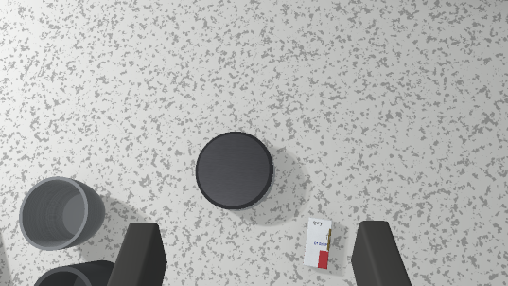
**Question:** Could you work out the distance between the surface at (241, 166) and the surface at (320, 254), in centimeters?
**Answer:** 12cm

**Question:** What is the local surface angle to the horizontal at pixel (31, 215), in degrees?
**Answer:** 87 deg

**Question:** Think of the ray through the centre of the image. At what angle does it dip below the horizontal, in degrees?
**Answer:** 75 deg

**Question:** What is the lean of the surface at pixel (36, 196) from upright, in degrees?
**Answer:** 3 deg

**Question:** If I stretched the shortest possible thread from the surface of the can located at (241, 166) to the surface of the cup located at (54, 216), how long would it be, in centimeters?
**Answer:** 11cm

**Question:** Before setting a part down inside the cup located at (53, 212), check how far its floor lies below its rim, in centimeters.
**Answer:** 5cm

